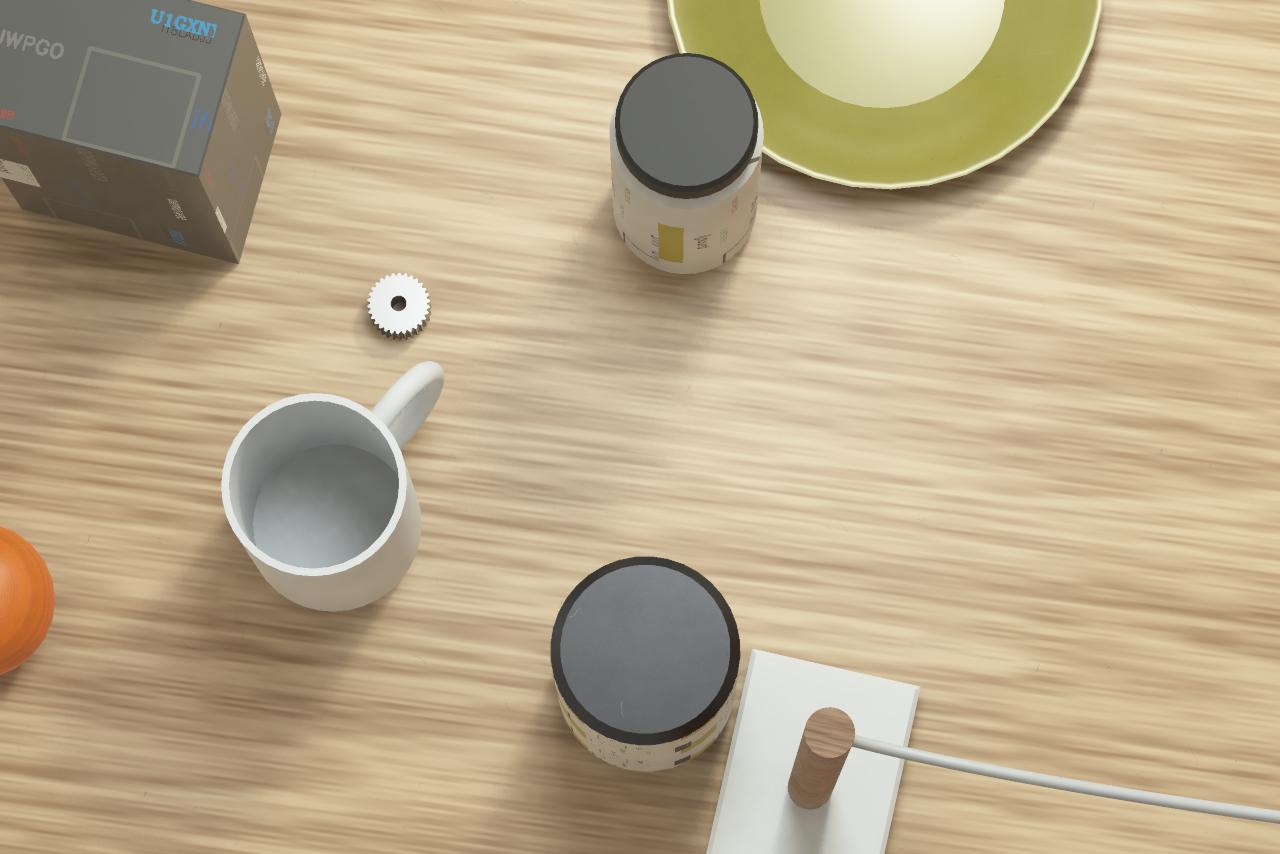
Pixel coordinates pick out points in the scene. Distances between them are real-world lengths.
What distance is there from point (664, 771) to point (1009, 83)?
1.066ft

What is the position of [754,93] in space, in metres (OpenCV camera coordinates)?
(0.048, -0.141, 1.721)

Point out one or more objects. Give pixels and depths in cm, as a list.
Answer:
- mug (330,492): 170.0 cm
- box (136,118): 157.7 cm

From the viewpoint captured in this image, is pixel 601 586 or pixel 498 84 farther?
pixel 498 84

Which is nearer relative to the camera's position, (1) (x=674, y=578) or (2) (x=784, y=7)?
(1) (x=674, y=578)

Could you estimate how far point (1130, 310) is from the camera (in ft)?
5.632

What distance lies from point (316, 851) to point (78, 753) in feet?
0.351

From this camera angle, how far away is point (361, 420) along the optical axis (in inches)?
64.02

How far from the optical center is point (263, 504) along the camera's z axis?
1699mm

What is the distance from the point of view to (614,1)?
1.743m

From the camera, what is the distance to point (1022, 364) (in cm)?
171.3

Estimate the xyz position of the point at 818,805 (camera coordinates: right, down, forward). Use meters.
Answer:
(0.072, 0.153, 1.651)

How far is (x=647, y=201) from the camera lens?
63.23 inches

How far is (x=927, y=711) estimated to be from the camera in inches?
66.38

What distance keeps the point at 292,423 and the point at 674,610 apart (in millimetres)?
181

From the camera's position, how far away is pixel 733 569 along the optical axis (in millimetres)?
1697

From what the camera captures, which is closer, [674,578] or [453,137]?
[674,578]

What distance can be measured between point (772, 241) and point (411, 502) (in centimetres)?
20.3
